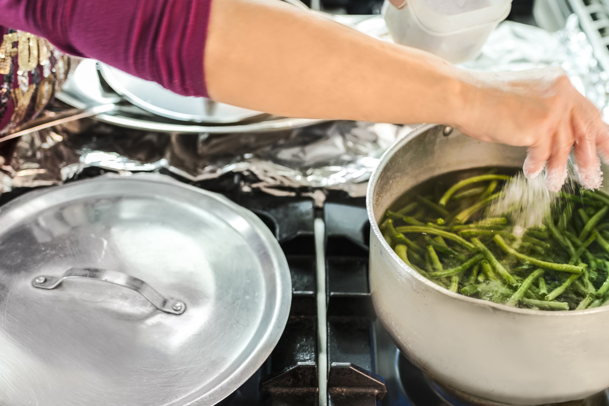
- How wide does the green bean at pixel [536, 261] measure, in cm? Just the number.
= 0.7
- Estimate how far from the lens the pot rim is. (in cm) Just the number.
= 75.4
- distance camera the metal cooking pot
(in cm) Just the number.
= 77.2
